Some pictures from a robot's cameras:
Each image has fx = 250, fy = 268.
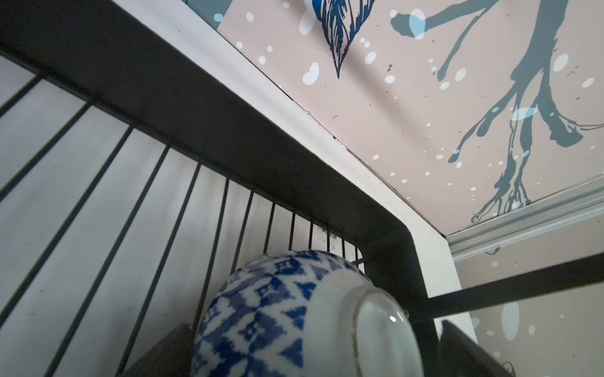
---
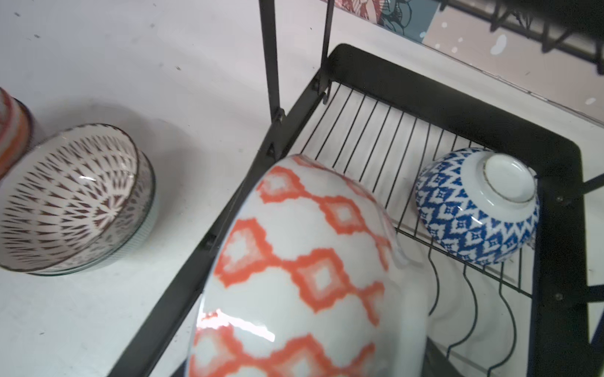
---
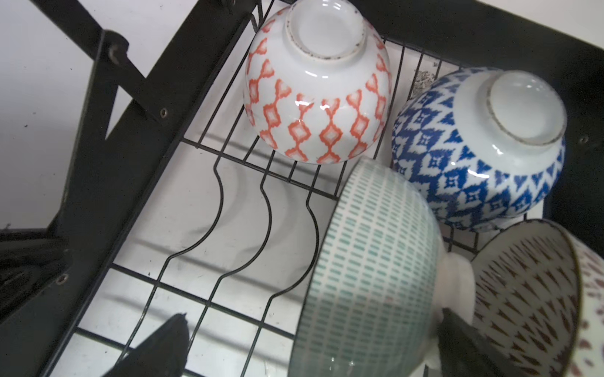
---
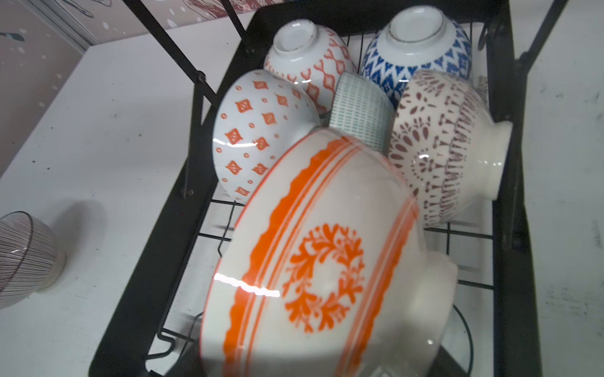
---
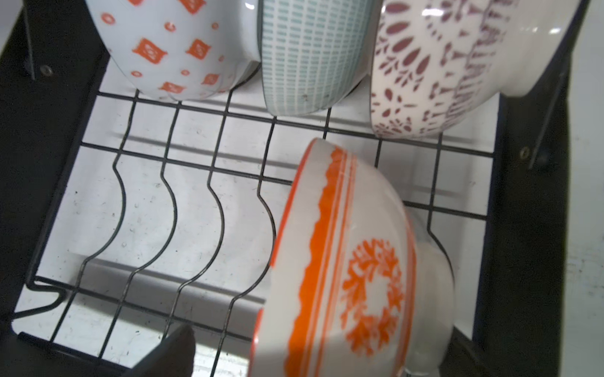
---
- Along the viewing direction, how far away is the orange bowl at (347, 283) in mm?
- roughly 63 millimetres
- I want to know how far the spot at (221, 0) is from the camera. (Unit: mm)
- roughly 108 millimetres
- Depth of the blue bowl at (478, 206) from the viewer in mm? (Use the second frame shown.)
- roughly 209 millimetres
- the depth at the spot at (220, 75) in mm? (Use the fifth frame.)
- roughly 126 millimetres
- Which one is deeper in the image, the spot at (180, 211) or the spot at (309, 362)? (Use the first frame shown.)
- the spot at (180, 211)
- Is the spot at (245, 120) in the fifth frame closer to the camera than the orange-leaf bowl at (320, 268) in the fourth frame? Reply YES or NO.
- NO
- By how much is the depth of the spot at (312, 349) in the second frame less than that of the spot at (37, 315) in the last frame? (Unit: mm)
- 134 millimetres
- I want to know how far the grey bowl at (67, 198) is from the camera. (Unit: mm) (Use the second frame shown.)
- roughly 234 millimetres
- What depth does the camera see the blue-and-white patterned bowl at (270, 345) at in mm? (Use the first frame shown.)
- roughly 87 millimetres
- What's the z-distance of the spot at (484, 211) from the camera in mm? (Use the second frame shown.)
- roughly 207 millimetres
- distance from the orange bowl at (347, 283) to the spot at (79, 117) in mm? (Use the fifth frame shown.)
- roughly 205 millimetres
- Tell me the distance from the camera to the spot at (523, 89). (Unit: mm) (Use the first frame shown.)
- roughly 316 millimetres
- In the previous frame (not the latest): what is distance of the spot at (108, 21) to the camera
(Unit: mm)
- roughly 626 millimetres
